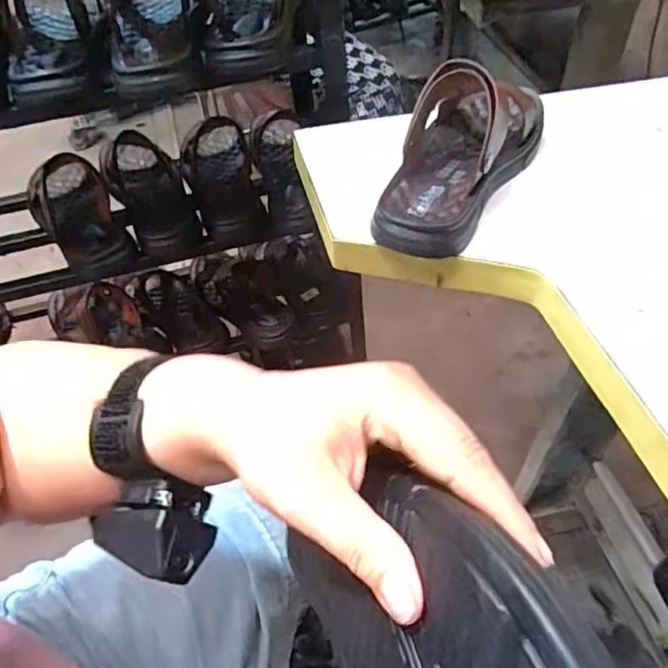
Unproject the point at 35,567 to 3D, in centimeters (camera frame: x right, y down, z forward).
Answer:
(-28.1, 21.9, 51.8)

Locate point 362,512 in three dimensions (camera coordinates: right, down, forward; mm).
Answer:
(10, 65, 201)

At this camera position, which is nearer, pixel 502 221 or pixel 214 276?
pixel 502 221

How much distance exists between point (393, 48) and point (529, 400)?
62.00 inches

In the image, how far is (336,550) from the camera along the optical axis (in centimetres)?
19.8

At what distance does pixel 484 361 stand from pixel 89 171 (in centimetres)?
94.7

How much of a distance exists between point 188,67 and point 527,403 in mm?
1065

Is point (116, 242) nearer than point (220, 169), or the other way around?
point (116, 242)

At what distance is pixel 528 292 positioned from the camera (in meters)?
0.461

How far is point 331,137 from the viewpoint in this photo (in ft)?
2.105

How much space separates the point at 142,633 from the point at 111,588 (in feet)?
0.164

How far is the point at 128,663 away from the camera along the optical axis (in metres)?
0.449

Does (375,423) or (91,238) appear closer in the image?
(375,423)

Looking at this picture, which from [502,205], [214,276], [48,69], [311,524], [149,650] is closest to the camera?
[311,524]

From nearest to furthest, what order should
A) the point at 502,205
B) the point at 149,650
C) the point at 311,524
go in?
the point at 311,524 → the point at 149,650 → the point at 502,205

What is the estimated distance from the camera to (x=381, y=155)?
67.7 centimetres

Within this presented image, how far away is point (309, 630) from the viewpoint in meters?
0.930

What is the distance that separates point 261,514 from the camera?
0.586m

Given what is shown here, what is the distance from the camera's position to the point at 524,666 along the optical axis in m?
0.147

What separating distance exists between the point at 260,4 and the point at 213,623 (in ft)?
2.230

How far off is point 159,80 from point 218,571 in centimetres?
48.2

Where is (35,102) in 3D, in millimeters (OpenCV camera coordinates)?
(-301, -234, 557)

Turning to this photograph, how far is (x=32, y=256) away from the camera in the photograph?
2.662ft
